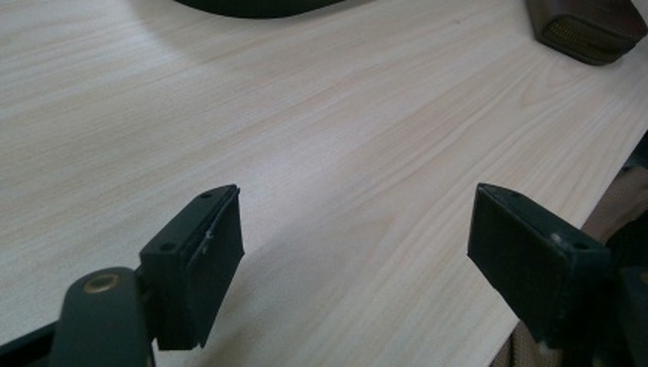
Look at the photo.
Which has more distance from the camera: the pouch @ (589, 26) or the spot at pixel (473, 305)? the pouch @ (589, 26)
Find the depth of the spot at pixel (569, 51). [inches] 10.3 in
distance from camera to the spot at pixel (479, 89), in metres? 0.217 m
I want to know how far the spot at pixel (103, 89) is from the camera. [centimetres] 14.9 cm
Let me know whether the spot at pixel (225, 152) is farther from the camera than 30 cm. no
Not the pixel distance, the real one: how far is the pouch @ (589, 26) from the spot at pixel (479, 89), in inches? 4.4 in
